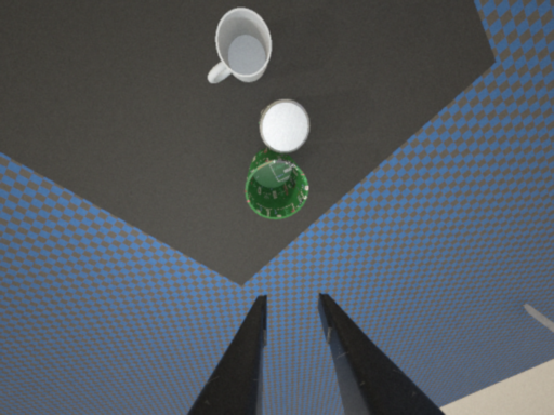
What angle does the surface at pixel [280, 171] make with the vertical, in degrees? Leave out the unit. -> 90
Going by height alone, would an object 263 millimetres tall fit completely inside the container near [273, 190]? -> No
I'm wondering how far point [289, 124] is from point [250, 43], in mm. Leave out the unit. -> 166
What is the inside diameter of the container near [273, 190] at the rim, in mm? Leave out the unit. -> 93
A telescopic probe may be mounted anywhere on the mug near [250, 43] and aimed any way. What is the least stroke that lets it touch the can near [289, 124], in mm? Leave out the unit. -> 41
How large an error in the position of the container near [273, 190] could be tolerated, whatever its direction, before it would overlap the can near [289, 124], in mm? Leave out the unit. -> 7
